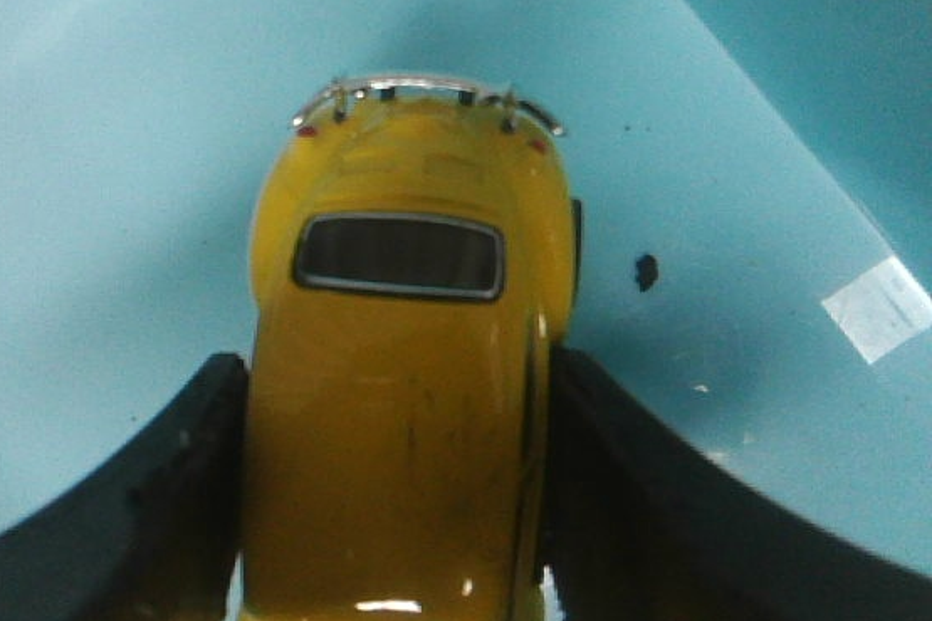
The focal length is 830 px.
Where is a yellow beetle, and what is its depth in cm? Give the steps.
Position in the image: (415, 254)
Endpoints: (254, 362), (547, 375)
Apparent size = √((547 − 254)² + (375 − 362)²) = 293 px
Physical size ≈ 3.6 cm
Depth = focal length × physical size / apparent size = 830 × 3.6 / 293 = 10.2 cm
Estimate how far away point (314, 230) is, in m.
0.099
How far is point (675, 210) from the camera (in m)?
0.170
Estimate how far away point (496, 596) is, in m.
0.093
